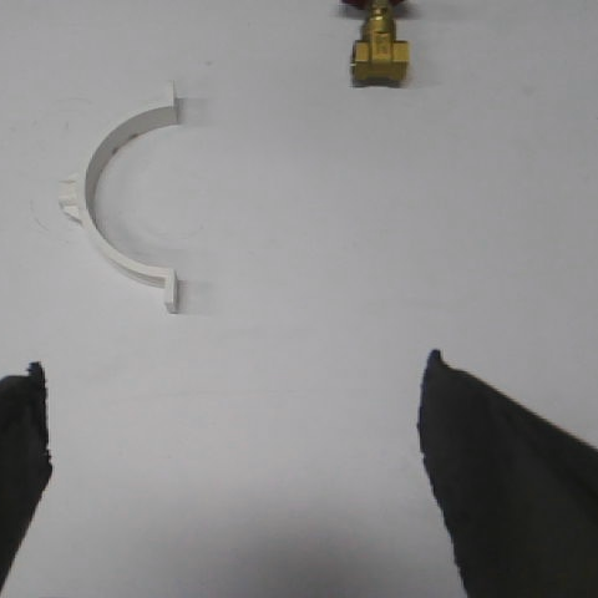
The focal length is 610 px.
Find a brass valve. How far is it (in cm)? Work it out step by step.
Position in the image: (379, 55)
Edges: (356, 41), (406, 41)
Span in pixels = 406 - 356 = 50 px
True span: about 3.2 cm
Distance from the camera = focal length * true span / span in pixels = 610 * 3.2 / 50 = 39.0 cm
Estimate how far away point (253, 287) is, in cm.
36.7
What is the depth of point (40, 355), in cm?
35.6
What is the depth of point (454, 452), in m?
0.103
